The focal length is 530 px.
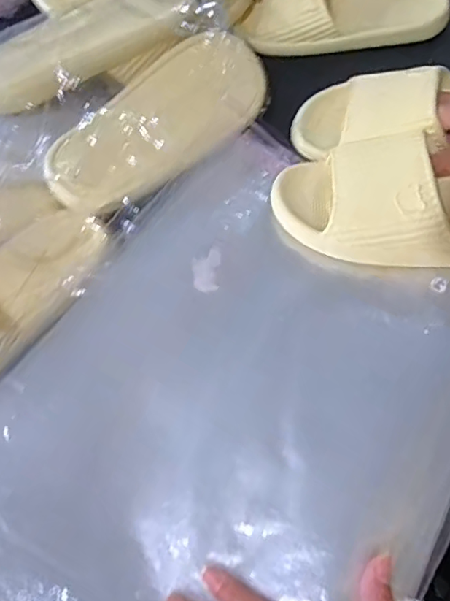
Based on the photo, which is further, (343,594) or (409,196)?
(409,196)

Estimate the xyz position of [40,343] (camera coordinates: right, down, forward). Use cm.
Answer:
(-13.3, 3.0, 39.1)

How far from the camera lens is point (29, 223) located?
476 mm

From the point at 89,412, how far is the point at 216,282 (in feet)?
0.45

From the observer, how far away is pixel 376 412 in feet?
1.22

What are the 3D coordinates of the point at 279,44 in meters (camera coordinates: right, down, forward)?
(0.064, -0.297, 0.583)

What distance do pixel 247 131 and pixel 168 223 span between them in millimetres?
125

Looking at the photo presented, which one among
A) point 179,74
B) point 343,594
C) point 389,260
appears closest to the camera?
point 343,594

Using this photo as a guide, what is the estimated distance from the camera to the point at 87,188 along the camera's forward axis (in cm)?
44.2

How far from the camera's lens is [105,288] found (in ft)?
1.35

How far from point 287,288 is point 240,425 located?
11.4 cm

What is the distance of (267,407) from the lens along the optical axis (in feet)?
1.26

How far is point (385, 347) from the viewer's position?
0.39 metres

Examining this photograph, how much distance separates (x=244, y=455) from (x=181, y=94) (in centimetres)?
32.3

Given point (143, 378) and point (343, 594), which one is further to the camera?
point (143, 378)

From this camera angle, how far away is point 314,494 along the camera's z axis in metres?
0.36

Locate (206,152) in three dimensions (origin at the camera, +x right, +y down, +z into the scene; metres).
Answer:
(-0.017, -0.138, 0.477)

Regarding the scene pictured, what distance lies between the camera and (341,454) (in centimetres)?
36.6

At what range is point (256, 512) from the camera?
0.36 meters

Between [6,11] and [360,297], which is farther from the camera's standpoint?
[6,11]

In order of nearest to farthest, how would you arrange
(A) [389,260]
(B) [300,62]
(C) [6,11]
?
(A) [389,260] < (B) [300,62] < (C) [6,11]

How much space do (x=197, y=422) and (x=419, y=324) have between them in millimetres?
178

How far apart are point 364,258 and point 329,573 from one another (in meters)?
0.22
